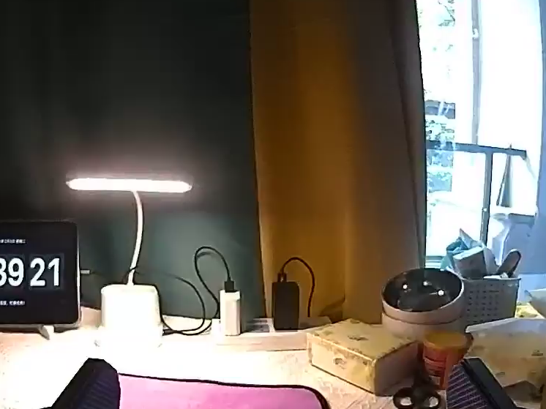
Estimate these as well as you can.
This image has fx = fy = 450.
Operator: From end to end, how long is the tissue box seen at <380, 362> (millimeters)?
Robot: 148 millimeters
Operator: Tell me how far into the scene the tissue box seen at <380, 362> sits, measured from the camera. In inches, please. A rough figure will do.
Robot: 20 inches
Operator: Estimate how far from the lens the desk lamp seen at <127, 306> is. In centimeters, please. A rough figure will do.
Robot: 66 centimeters
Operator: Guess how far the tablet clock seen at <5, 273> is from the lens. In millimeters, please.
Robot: 632 millimeters
